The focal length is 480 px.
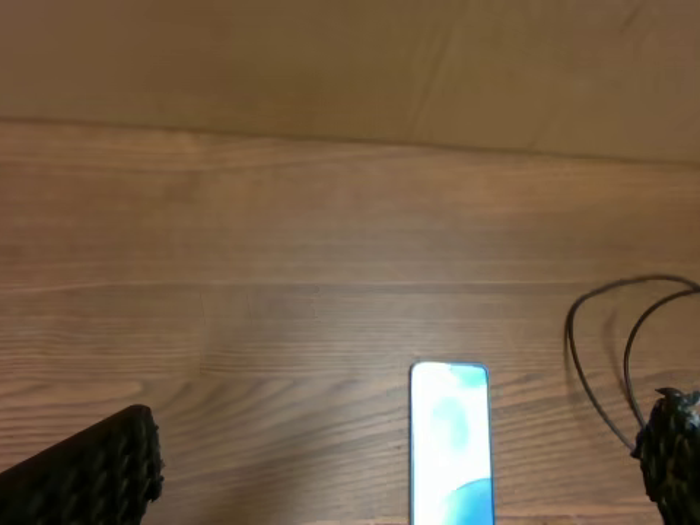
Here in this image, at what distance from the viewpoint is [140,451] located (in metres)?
0.09

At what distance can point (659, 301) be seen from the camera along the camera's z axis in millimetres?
503

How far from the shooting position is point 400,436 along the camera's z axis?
0.43 meters

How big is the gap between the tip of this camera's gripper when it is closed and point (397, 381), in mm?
364

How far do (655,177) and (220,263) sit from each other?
522 mm

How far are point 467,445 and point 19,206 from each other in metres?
0.47

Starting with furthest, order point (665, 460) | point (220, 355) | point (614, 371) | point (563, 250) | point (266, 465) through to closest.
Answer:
point (563, 250), point (614, 371), point (220, 355), point (266, 465), point (665, 460)

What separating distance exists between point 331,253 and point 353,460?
19.6 cm

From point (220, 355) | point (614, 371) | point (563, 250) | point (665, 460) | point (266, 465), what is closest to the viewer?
point (665, 460)

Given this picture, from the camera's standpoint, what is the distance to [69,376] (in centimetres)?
42.2

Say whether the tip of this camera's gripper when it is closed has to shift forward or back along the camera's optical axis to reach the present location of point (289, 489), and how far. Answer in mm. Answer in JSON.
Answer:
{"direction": "forward", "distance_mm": 314}

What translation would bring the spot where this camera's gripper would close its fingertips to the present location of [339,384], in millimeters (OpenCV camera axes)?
(-16, 79, 347)

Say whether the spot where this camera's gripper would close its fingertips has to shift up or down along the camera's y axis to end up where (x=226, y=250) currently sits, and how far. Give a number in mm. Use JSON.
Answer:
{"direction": "up", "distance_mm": 46}

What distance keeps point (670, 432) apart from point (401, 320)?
0.39 meters

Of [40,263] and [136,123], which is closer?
[40,263]

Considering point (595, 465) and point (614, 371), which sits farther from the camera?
point (614, 371)

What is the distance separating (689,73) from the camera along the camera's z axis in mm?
425

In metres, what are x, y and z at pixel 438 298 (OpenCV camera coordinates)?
(0.090, 0.036, 0.479)

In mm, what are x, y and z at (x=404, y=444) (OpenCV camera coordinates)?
(51, 166, 430)

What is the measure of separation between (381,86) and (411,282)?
19.3 cm

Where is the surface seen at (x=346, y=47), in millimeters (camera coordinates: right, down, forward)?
(-2, -183, 404)

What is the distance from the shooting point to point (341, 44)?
1.318 ft

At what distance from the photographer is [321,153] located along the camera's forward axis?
518mm

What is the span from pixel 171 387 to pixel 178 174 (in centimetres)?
20.9

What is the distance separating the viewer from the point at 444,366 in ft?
1.47

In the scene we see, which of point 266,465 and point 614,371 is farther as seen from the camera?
point 614,371

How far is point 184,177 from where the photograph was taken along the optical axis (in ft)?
1.62
